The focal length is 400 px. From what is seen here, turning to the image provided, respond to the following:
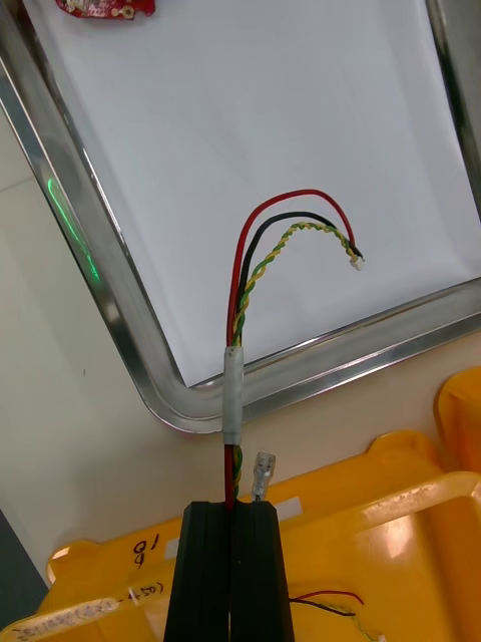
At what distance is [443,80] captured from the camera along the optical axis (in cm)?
23.1

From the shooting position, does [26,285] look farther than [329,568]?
No

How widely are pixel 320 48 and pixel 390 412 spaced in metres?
0.234

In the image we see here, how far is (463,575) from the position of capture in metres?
0.274

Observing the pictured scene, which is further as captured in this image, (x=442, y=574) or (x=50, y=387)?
(x=442, y=574)

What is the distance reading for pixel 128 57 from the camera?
22.1 cm

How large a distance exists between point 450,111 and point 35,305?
11.09 inches

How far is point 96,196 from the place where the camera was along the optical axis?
23.1 cm

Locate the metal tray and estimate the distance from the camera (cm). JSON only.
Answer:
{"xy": [120, 331], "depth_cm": 22.5}

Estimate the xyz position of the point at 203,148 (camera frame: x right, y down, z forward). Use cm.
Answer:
(-1.7, -10.1, 23.3)

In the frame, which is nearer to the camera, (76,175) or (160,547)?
(76,175)

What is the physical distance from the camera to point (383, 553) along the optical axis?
0.977 ft

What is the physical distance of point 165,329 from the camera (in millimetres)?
254

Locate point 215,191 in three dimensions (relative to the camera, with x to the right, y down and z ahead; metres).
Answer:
(-0.010, -0.078, 0.238)

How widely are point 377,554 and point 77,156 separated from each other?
0.344 m

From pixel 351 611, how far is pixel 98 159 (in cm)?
37.4

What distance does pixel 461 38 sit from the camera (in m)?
0.220

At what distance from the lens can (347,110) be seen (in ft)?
0.760
